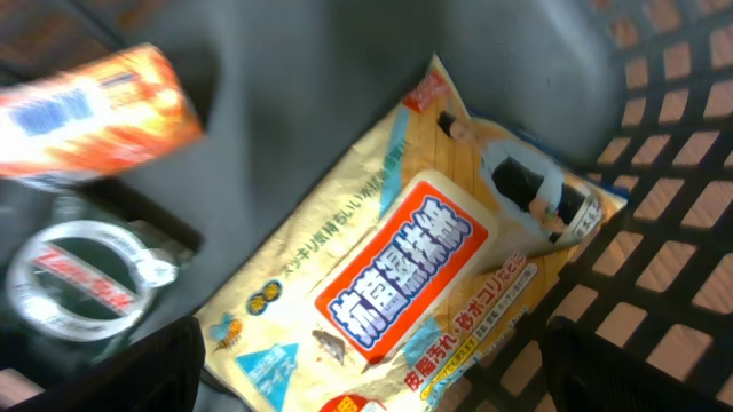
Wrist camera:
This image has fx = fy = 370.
Q: fingertip offset to the orange packet in gripper frame? (Unit: meters) Answer: left 0.101, up 0.045 and forward 0.067
Does the TCP fall short of the basket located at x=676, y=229 after 0.03 m along its heading? Write 1 for yes and 0 for no. Answer: 1
how far ahead along the gripper direction is the yellow pack
(Unit: meters) Answer: 0.077
In order to align with the yellow pack, should the arm translate left or right? Answer: right
